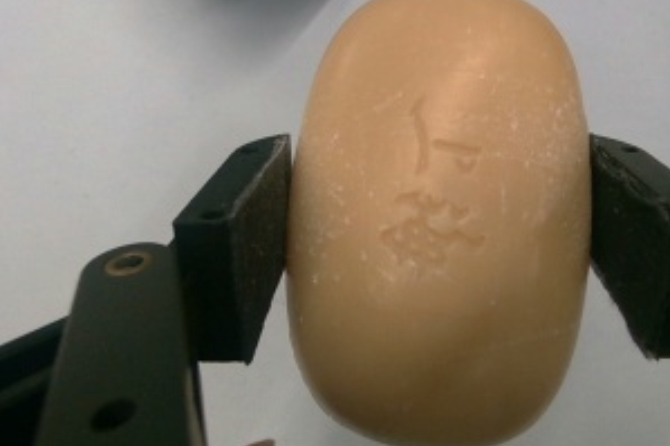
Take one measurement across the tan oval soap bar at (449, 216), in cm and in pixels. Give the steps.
Real span ≈ 5.8 cm
Opposite edges: (290, 216), (588, 216)
Span in pixels = 588 - 290 = 298 px
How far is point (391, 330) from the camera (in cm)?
8.2
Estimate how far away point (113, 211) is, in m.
0.205
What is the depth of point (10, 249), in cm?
20.4
